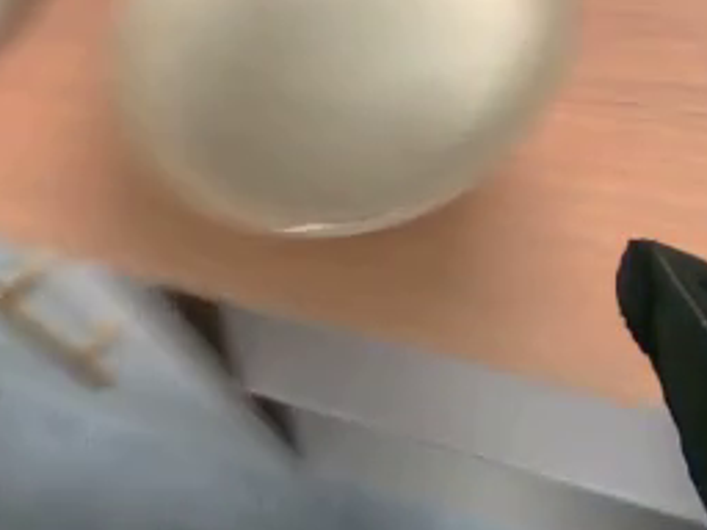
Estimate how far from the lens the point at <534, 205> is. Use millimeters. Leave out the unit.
276
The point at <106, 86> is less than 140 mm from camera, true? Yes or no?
no
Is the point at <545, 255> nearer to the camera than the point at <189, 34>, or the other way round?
point at <545, 255>
